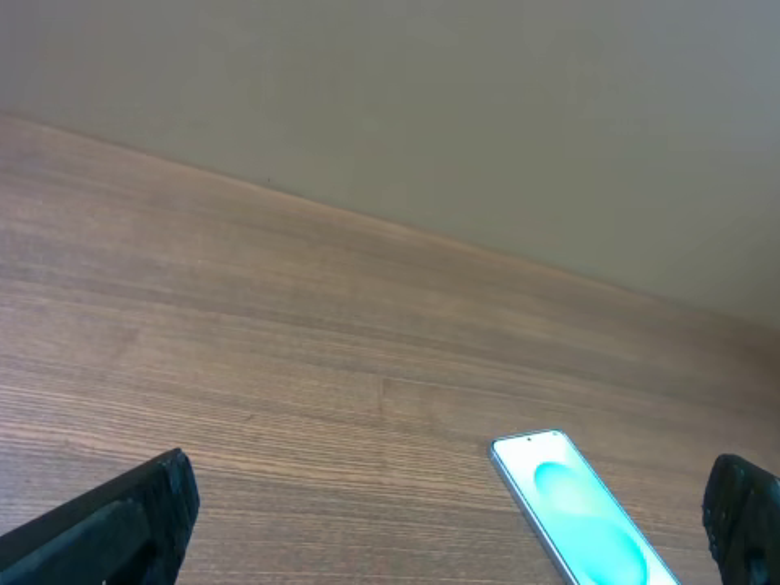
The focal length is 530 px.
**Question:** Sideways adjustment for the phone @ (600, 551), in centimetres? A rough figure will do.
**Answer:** Probably 9 cm right.

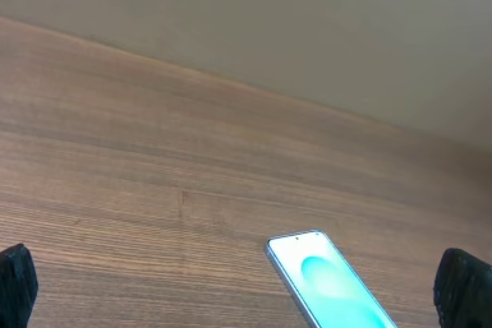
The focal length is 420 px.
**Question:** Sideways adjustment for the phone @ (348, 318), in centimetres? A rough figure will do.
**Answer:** Probably 8 cm right.

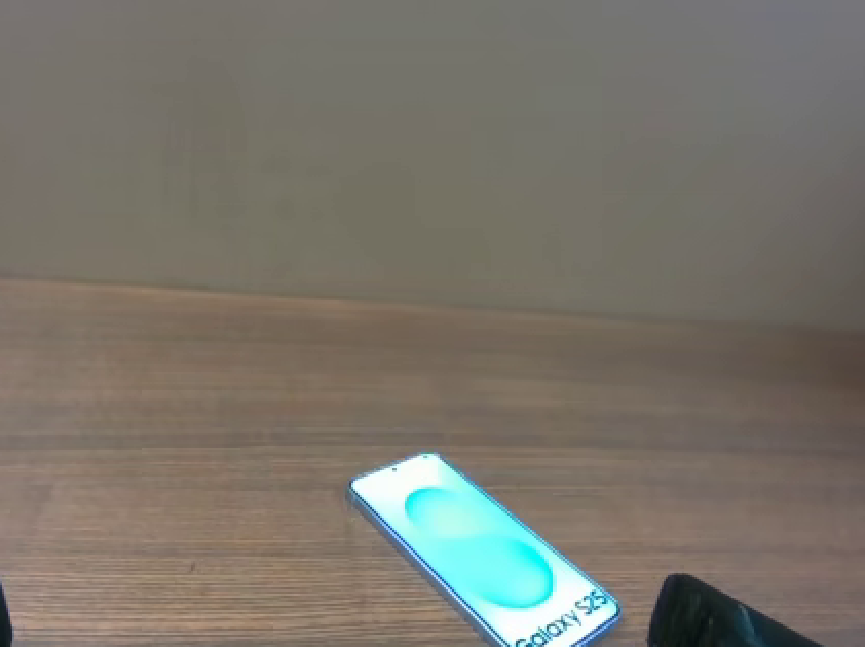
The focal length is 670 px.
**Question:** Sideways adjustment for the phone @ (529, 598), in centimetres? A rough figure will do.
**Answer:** Probably 9 cm right.

